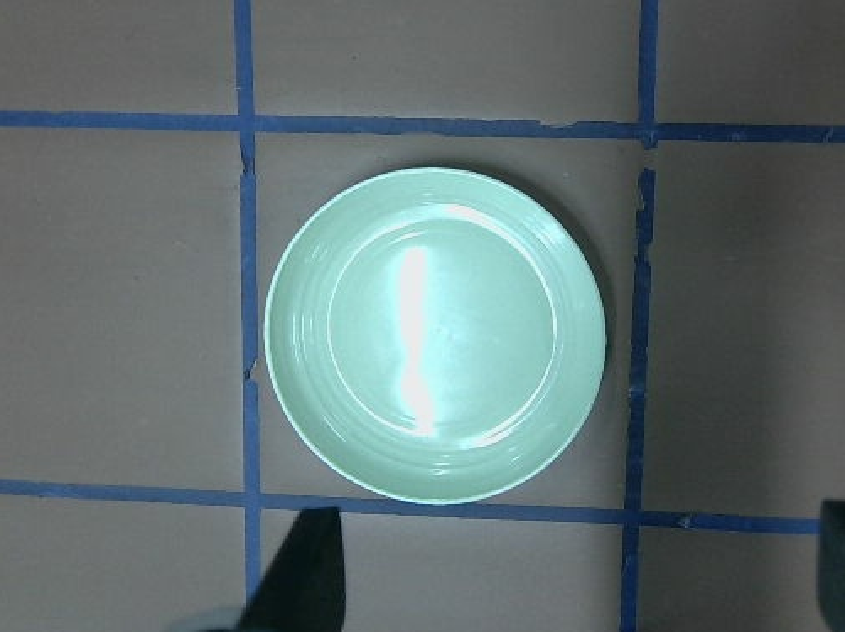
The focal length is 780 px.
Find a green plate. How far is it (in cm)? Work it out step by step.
Location: (435, 334)
Opposite edges: (263, 335), (606, 335)
Span in the image = 606 − 263 = 343 px
Physical span ≈ 20.3 cm
Distance from the camera = focal length × physical span ÷ span in the image = 780 × 20.3 ÷ 343 = 46.2 cm
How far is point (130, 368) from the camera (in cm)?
49.7
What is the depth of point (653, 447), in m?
0.485
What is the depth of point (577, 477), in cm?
49.0
